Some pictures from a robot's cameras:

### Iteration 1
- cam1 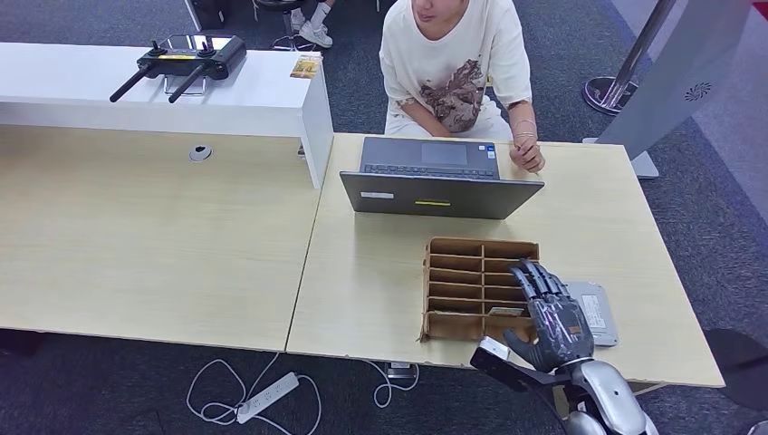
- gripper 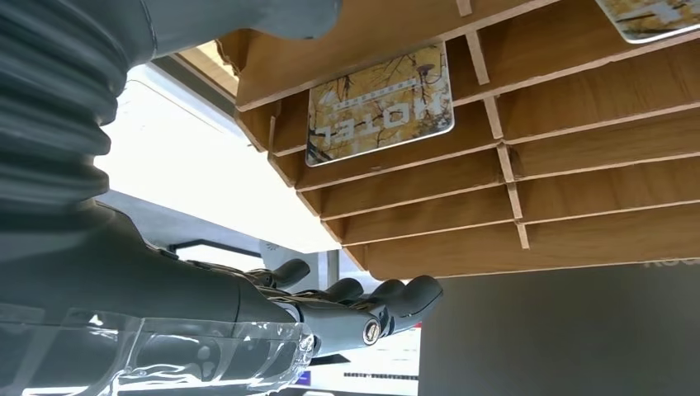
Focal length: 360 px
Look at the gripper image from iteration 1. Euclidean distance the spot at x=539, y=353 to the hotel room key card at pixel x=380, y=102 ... 8.3 inches
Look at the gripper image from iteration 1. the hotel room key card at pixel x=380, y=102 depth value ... 4.7 inches

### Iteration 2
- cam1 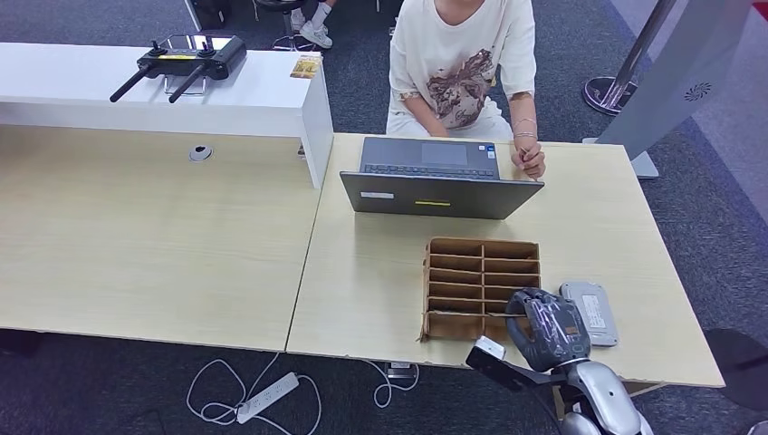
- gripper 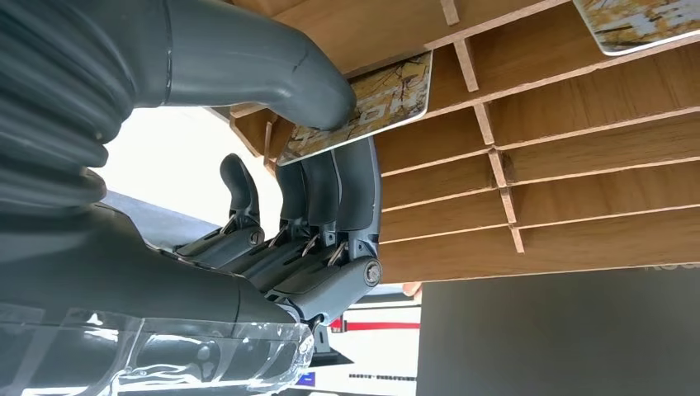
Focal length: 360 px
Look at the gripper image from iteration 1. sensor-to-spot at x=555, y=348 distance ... 9.2 inches
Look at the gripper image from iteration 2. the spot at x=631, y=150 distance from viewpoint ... 5.4 inches
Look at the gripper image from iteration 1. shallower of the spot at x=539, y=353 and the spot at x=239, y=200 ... The spot at x=539, y=353
